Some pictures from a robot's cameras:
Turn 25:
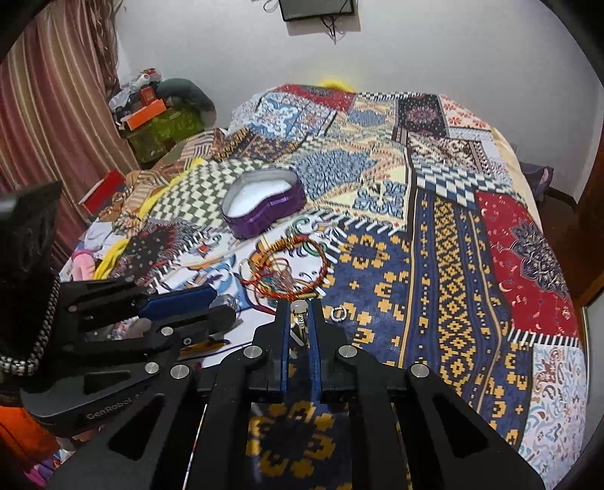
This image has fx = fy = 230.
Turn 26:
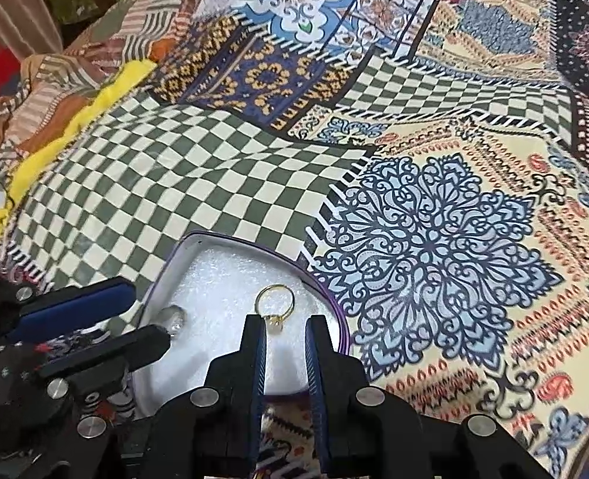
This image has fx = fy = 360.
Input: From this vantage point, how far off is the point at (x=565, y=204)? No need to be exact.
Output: about 17 cm
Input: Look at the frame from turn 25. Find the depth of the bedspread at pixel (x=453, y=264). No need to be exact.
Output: about 16 cm
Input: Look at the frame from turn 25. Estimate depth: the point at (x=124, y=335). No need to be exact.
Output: about 16 cm
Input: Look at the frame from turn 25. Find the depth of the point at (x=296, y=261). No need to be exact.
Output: about 19 cm
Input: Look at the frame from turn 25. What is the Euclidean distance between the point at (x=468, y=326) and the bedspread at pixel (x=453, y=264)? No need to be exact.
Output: about 6 cm
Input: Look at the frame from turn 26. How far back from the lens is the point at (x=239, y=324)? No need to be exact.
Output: about 17 cm
